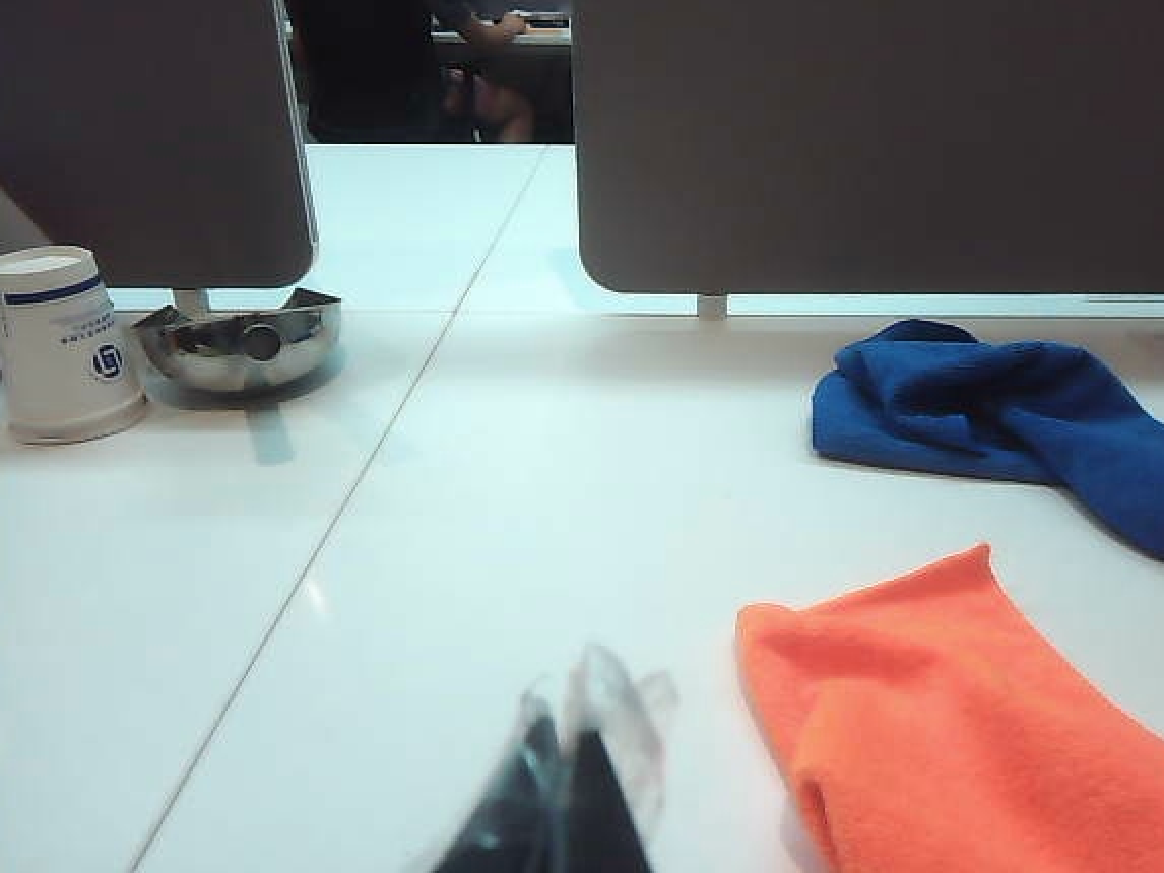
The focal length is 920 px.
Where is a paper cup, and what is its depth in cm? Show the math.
Pixel: (63, 344)
Edges: (49, 247), (81, 441)
Apparent span = √((81 - 49)² + (441 - 247)²) = 197 px
Actual span ≈ 11.2 cm
Depth = focal length × actual span / apparent span = 920 × 11.2 / 197 = 52.3 cm
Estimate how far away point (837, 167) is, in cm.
65.6
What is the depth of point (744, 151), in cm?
65.1
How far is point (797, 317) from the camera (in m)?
0.715
